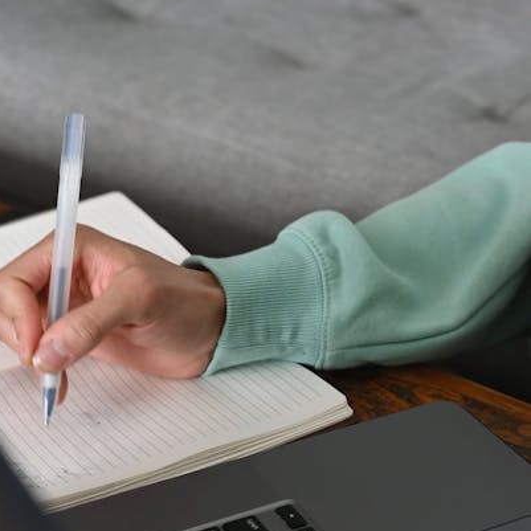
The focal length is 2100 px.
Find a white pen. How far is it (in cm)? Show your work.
Location: (62, 241)
Opposite edges: (47, 424), (76, 114)
Span in the image = √((76 - 47)² + (424 - 114)²) = 311 px
Physical span ≈ 14.3 cm
Distance = focal length × physical span / span in the image = 2100 × 14.3 / 311 = 96.6 cm
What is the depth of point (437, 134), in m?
1.416
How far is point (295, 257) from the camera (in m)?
1.099
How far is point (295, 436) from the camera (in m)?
0.995
